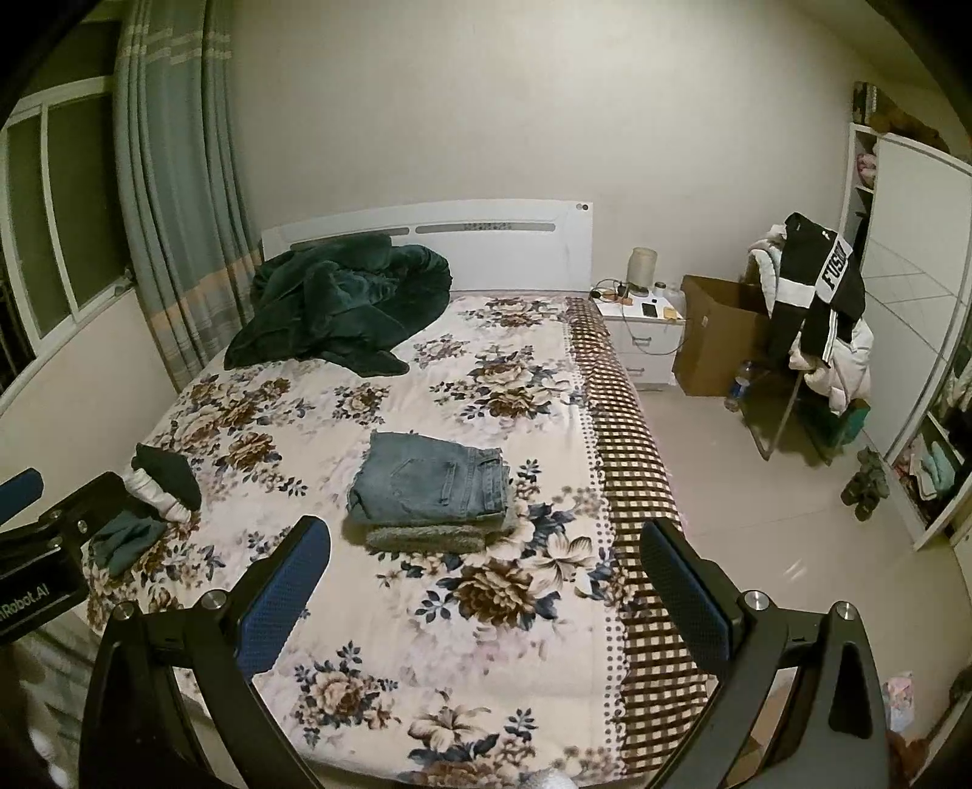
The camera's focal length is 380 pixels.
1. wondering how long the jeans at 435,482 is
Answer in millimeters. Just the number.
322
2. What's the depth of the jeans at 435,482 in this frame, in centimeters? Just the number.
76.4
